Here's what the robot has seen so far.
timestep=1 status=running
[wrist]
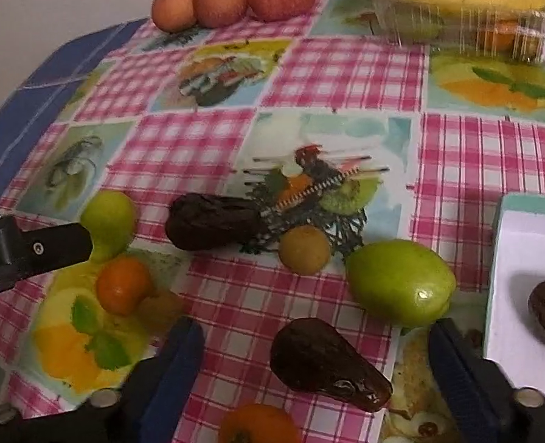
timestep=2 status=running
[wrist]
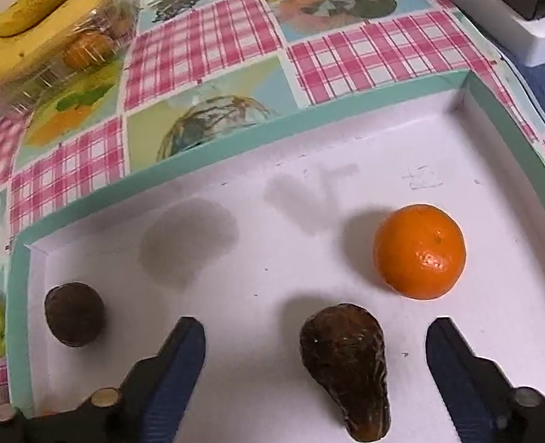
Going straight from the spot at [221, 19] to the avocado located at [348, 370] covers 287 millimetres.
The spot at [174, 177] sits 200 millimetres from the camera.
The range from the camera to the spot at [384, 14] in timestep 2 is 232 millimetres.
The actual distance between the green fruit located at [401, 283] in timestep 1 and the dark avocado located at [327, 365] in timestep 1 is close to 47 millimetres.
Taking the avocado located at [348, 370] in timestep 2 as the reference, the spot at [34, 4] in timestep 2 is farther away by 137 millimetres.
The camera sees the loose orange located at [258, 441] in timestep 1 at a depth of 129 millimetres.
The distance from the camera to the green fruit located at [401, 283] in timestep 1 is 149 millimetres.
